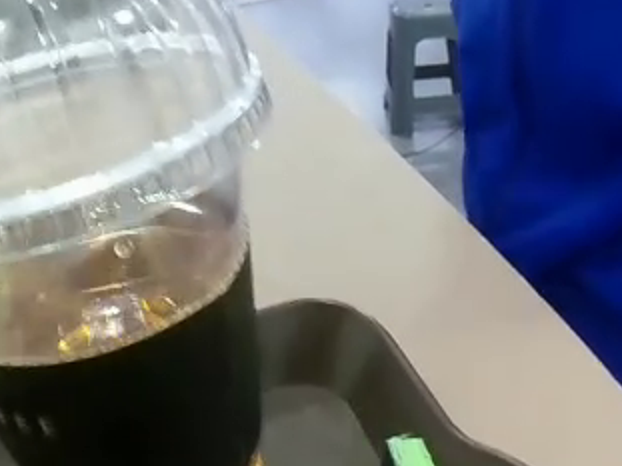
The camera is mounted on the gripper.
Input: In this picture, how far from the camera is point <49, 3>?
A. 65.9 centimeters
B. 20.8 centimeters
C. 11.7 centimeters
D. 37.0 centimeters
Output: C. 11.7 centimeters
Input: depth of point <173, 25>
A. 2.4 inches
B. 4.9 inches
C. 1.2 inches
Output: B. 4.9 inches
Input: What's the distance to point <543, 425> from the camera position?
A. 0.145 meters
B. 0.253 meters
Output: B. 0.253 meters
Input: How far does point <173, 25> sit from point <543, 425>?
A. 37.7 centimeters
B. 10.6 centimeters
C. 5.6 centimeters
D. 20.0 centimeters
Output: D. 20.0 centimeters
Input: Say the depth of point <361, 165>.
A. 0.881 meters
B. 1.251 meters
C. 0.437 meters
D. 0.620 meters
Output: C. 0.437 meters
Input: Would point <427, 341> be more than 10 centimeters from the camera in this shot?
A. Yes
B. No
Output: A. Yes
